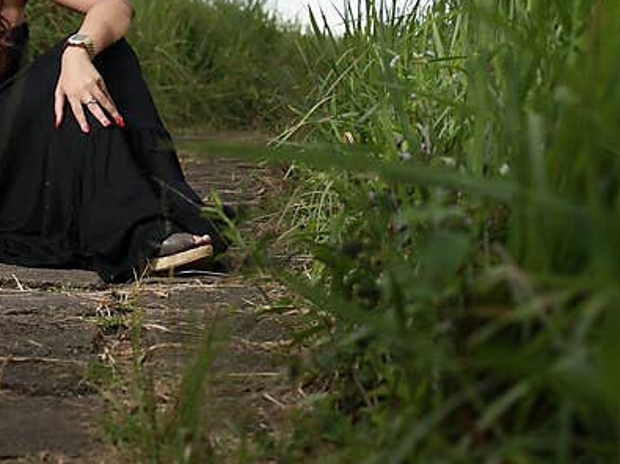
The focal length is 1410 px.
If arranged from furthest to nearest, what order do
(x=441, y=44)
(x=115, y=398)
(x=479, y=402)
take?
1. (x=441, y=44)
2. (x=115, y=398)
3. (x=479, y=402)

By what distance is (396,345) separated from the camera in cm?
160

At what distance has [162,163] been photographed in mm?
3678

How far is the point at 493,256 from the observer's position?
1609 millimetres

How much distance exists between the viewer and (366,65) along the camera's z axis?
10.5ft

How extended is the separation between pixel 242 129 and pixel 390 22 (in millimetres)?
4452

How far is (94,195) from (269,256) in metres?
0.49

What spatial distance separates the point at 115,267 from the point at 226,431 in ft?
5.09

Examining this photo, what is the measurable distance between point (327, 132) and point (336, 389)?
1.51m

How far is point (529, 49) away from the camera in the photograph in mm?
1690

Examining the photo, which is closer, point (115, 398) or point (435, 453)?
point (435, 453)

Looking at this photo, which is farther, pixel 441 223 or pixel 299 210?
pixel 299 210

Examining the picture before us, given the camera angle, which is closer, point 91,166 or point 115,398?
point 115,398

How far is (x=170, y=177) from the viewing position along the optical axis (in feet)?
11.9

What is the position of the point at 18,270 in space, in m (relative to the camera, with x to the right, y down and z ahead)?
(-0.73, 0.10, 3.48)

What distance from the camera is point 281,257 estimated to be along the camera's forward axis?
3440mm

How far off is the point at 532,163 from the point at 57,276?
2.24 meters

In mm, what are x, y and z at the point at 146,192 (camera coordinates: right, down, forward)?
(-406, -100, 3499)

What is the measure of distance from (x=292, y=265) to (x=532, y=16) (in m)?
1.52

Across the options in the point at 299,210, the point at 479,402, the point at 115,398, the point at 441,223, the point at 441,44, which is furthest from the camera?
the point at 299,210

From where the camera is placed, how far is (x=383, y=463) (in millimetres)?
1408

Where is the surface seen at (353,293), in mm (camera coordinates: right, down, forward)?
(59, 84, 1922)

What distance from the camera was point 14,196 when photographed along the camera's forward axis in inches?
146
